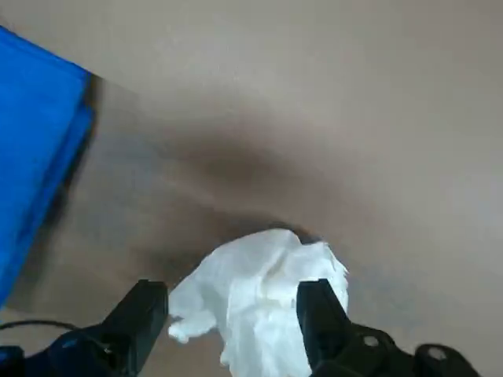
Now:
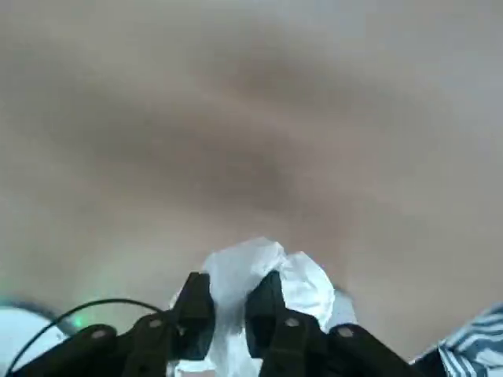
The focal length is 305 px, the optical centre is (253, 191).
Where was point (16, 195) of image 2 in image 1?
out of view
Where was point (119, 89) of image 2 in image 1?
out of view
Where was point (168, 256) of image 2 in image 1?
out of view
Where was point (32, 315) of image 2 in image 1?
out of view
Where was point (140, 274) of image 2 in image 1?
out of view
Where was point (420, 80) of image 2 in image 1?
out of view
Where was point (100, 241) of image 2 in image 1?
out of view
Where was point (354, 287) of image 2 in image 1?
out of view
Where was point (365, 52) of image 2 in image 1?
out of view
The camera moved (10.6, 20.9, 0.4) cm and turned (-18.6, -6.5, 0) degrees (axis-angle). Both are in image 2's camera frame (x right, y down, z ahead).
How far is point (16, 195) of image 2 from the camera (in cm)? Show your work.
Same point in image 1: out of view, so can't triangulate
Depth by eye: about 38.7 cm
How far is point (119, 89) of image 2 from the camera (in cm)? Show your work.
Same point in image 1: out of view, so can't triangulate
Depth by eye: about 30.7 cm
